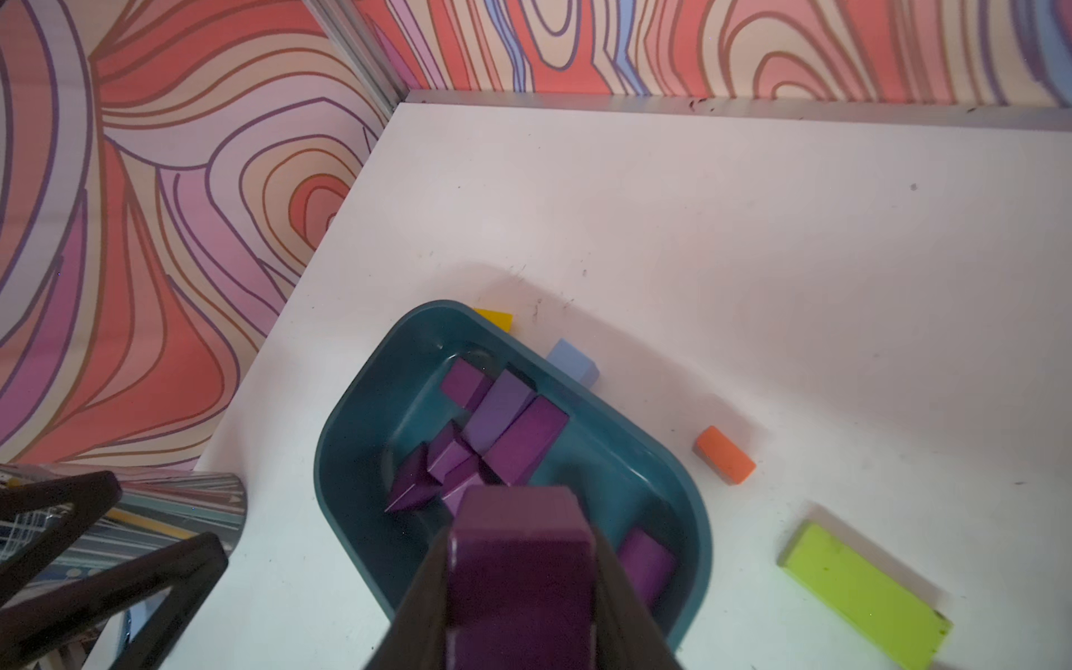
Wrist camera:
If the arm must stay on the far side of the lime-green block at (891,617) from the purple cuboid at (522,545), which side of the lime-green block at (891,617) should it be on, left or right? right
Moving the orange block at (716,448) which way, right or left, would make it less off-centre in the picture? left
Does a rightward nudge carry the orange block at (716,448) away from the centre or toward the centre of the image? away from the centre
Zoomed in at the bottom of this image and scrolling up, which of the purple cube at (519,450) or the lime-green block at (891,617) comes into view first? the lime-green block
From the camera's view, does putting your hand on the left side of the lime-green block at (891,617) and pushing move the lime-green block at (891,617) toward the purple cuboid? no
